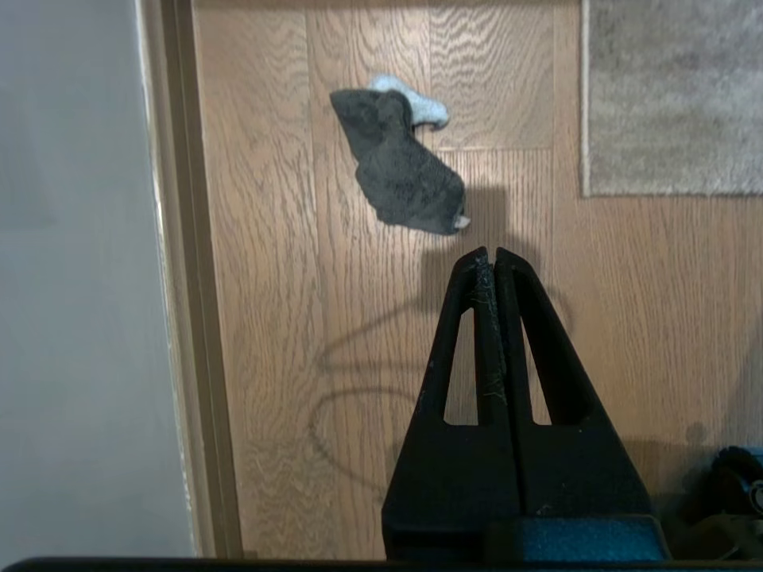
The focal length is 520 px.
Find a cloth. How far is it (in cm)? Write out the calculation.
Pixel: (400, 170)
Opposite edges: (378, 75), (431, 233)
Size in the image = √((431 − 378)² + (233 − 75)²) = 167 px
Physical size ≈ 16.6 cm
Depth = focal length × physical size / size in the image = 520 × 16.6 / 167 = 51.7 cm
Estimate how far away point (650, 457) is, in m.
0.61
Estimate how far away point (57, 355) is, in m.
0.37
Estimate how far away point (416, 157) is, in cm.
47.5
